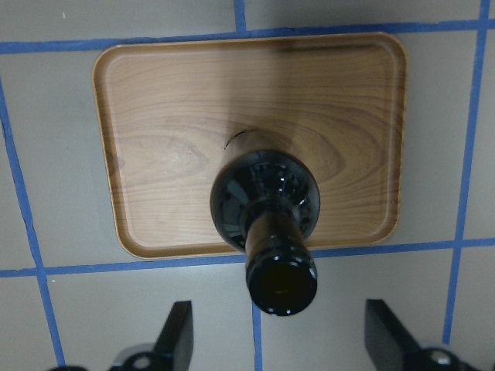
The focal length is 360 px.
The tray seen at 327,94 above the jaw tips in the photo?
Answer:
yes
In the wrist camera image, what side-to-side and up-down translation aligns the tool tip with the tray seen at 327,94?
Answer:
right 2.6 in; up 5.1 in
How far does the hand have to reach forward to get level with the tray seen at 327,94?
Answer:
8.6 in
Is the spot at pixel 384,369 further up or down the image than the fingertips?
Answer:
down
